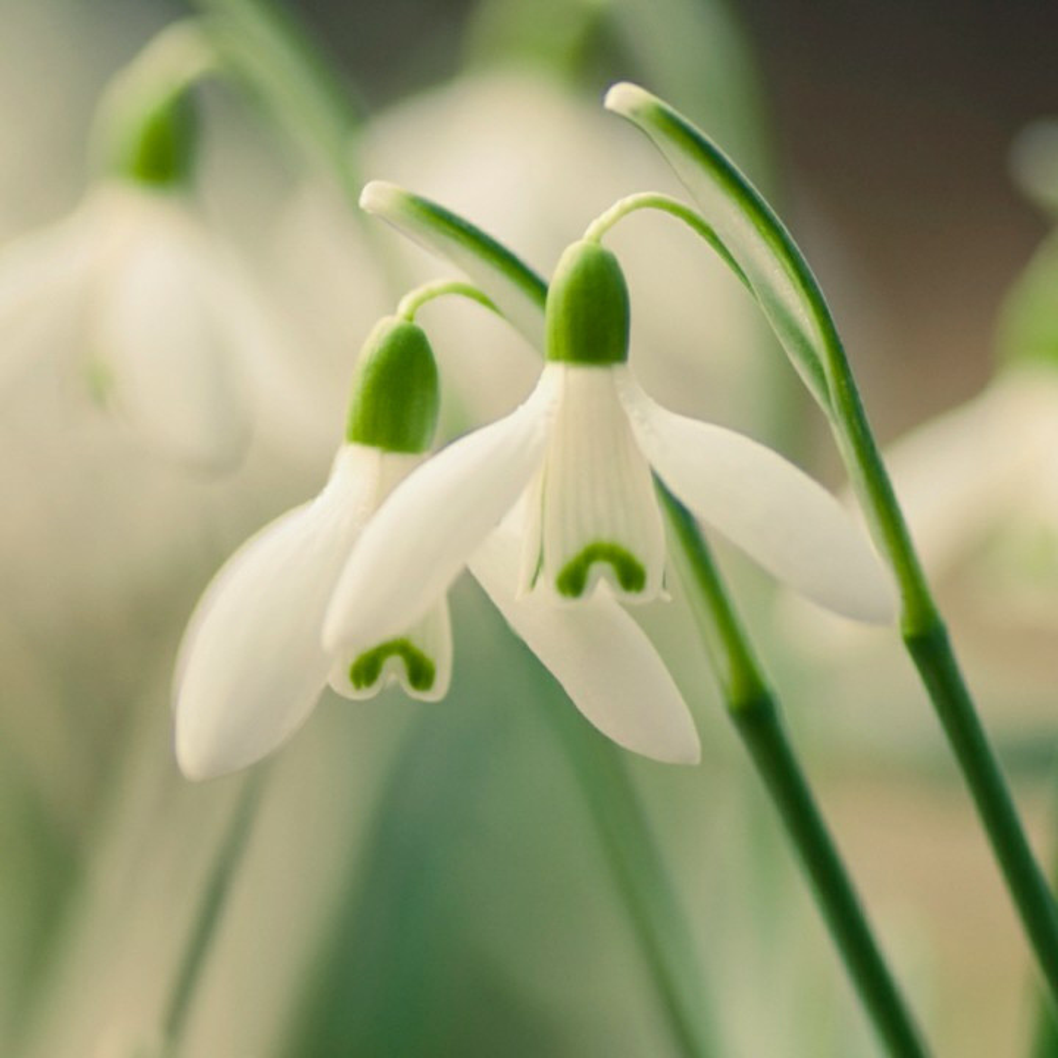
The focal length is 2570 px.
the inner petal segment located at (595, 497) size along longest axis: 0.01 meters
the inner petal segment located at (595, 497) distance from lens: 0.11 meters
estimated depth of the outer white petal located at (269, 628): 0.11 meters
